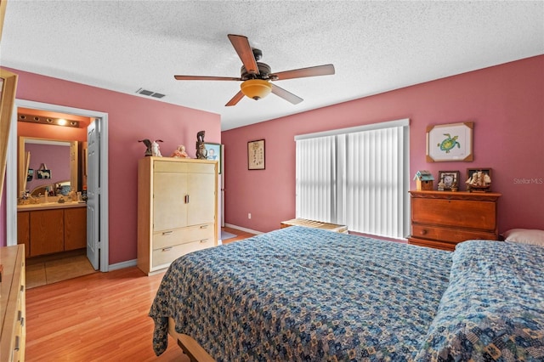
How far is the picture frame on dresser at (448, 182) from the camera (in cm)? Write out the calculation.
Edges: (438, 180), (459, 180)
Actual size ~ 23.9 cm
Size in pixels = 459 - 438 = 21 px
Focal length ~ 250 px
Depth = focal length * actual size / size in pixels = 250 * 23.9 / 21 = 284.5 cm
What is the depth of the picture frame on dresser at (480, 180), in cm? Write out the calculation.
Edges: (465, 181), (491, 181)
Actual size ~ 27.1 cm
Size in pixels = 491 - 465 = 26 px
Depth = focal length * actual size / size in pixels = 250 * 27.1 / 26 = 260.6 cm
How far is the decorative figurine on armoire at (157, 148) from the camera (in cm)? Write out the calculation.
Edges: (157, 140), (157, 156)
Actual size ~ 22.9 cm
Size in pixels = 156 - 140 = 16 px
Depth = focal length * actual size / size in pixels = 250 * 22.9 / 16 = 357.8 cm
